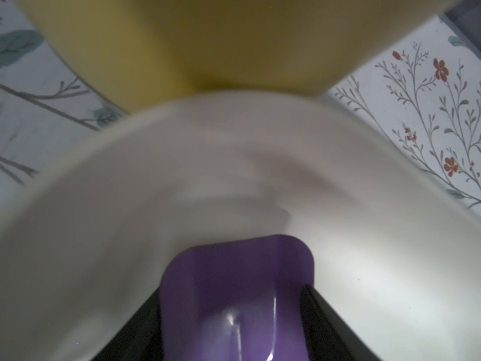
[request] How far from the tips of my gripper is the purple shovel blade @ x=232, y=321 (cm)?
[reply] 2.3 centimeters.
